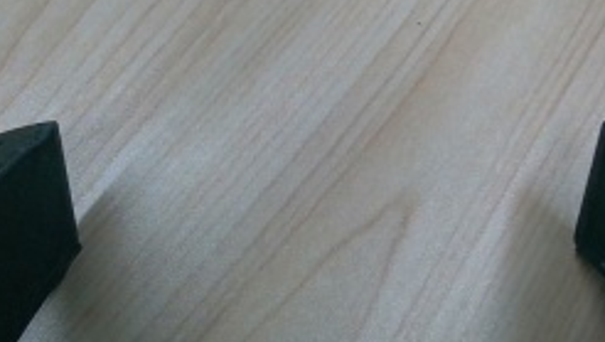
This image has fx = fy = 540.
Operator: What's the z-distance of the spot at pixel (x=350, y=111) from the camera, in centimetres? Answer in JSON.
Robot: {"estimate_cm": 10.6}
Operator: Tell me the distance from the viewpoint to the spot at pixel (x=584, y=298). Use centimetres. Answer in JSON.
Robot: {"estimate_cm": 9.5}
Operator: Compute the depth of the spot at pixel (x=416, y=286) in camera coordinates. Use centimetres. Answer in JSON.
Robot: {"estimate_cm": 9.5}
